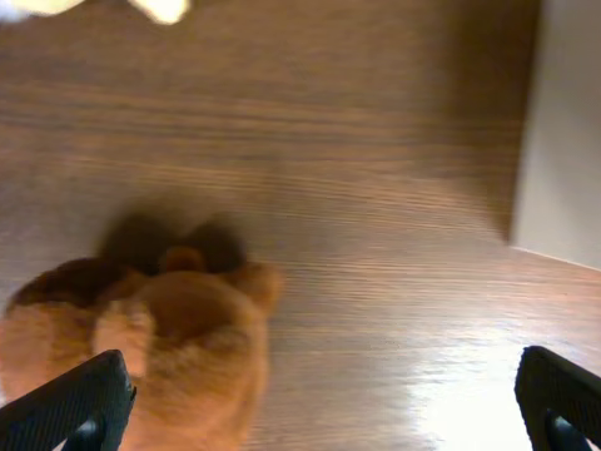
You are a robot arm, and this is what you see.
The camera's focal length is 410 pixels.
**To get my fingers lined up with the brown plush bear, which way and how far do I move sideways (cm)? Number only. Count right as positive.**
-5.4

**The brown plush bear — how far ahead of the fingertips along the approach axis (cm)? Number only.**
5.2

